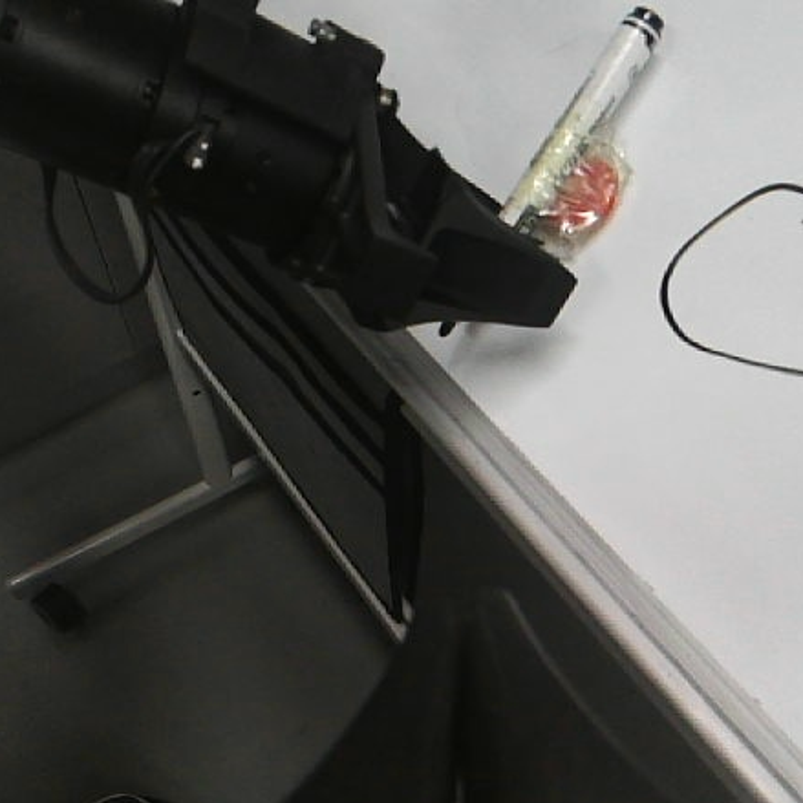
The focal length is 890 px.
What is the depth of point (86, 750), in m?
1.103
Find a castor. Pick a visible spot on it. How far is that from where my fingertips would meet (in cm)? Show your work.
Where the fingertips would meet: pixel (473, 663), depth: about 11.7 cm
Castor: pixel (61, 595), depth: about 119.5 cm
Forward = object depth - fingertip depth = 119.5 - 11.7 = 107.8 cm
Right of the fingertips: about -53.9 cm
Down from the fingertips: about 20.0 cm
Straight-line distance = sqrt(forward^2 + right^2 + down^2) = sqrt(107.8^2 + (-53.9)^2 + 20.0^2) = 122.2 cm
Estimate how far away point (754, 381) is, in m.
0.297
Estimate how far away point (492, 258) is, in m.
0.277
